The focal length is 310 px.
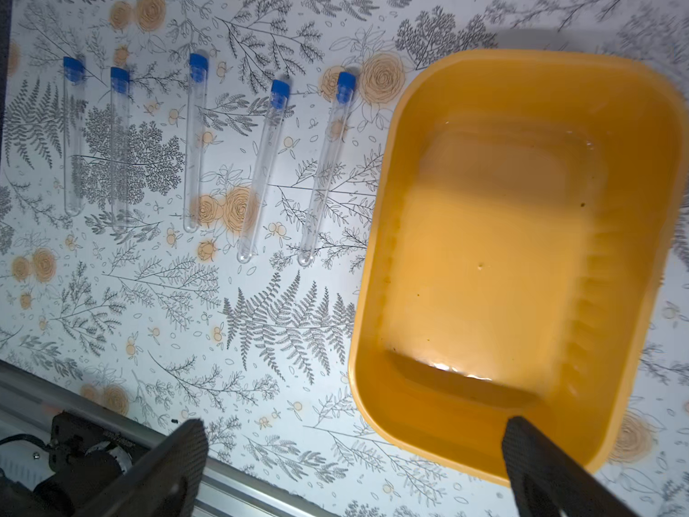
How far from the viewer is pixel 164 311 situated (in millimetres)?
335

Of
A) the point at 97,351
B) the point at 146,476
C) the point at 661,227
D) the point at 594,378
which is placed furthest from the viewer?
the point at 97,351

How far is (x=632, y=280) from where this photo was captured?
0.181 m

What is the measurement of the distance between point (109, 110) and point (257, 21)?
0.631ft

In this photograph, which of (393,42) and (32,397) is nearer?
(393,42)

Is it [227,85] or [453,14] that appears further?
[227,85]

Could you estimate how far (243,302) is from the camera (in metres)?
0.309

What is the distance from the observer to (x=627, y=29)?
21.6 cm

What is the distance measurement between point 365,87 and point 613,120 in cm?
18.2

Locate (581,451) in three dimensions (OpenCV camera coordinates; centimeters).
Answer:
(14.8, 11.3, 18.7)

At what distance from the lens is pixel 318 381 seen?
29.1 centimetres

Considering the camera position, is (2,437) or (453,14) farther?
(2,437)

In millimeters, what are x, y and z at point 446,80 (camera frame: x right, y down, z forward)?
(68, -109, 201)

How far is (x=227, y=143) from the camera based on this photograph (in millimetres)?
306

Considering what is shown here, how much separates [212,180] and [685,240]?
39.4 cm

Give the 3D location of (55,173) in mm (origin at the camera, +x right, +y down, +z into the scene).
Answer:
(-342, -93, 369)

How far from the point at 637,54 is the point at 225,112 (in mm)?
339

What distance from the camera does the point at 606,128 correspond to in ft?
0.688

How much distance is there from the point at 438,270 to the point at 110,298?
362mm

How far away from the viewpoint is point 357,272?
0.276 meters

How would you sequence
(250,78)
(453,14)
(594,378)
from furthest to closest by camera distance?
(250,78) > (453,14) > (594,378)

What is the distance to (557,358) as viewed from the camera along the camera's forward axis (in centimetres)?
23.2

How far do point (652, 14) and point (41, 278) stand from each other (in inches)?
25.23
